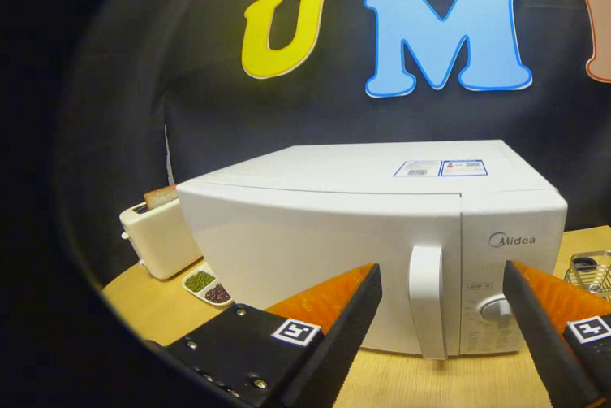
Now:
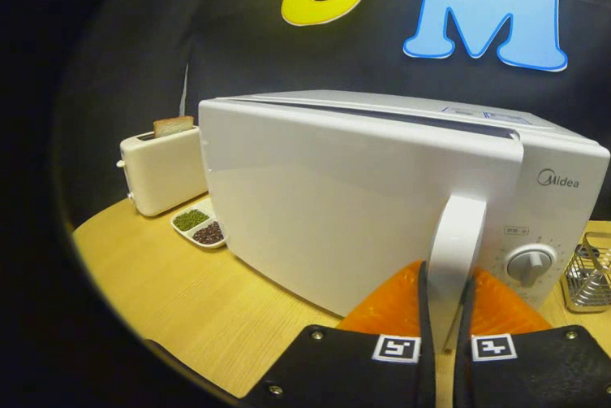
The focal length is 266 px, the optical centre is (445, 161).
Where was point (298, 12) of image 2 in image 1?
[258, 64]
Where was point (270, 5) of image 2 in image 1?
[231, 58]
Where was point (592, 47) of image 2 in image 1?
[557, 54]
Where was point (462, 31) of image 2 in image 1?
[420, 62]
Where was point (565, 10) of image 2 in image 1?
[521, 21]
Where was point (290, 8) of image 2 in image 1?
[250, 60]
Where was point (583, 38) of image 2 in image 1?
[545, 46]
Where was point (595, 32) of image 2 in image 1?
[556, 39]
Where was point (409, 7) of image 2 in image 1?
[364, 45]
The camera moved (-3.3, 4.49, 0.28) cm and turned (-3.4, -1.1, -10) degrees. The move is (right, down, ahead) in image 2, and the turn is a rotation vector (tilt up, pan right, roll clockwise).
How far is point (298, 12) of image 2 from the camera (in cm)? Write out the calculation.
Match in image 1: (258, 64)
Lens distortion: too large to triangulate
Depth by eye ≈ 51.5 cm
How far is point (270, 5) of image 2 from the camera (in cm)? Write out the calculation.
Match in image 1: (231, 58)
Lens distortion: too large to triangulate
Depth by eye ≈ 50.7 cm
